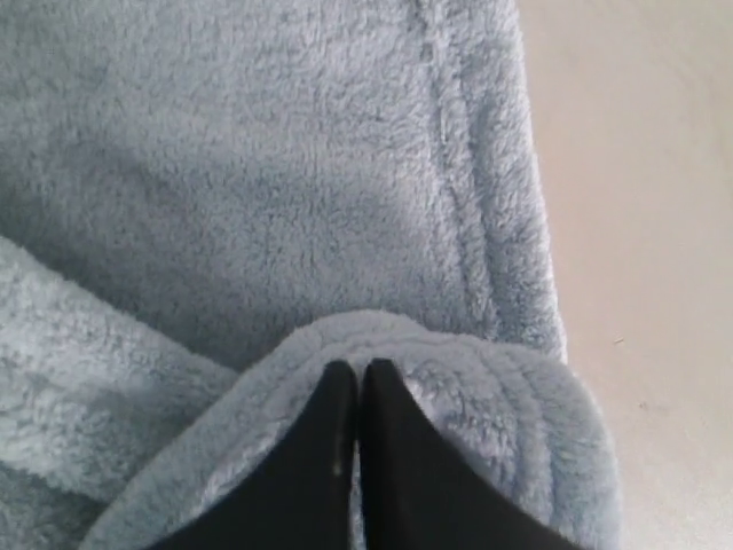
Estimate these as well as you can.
how far to strafe and how far to raise or lower to aim at the towel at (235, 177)
A) 0.03 metres to the right; 0.04 metres up
B) 0.03 metres to the left; 0.04 metres up
C) 0.03 metres to the right; 0.04 metres down
D) 0.03 metres to the left; 0.04 metres down
B) 0.03 metres to the left; 0.04 metres up
how far away is the towel from the camera in this shot
A) 0.03 metres
B) 0.07 metres
C) 0.01 metres
D) 0.15 metres
D) 0.15 metres
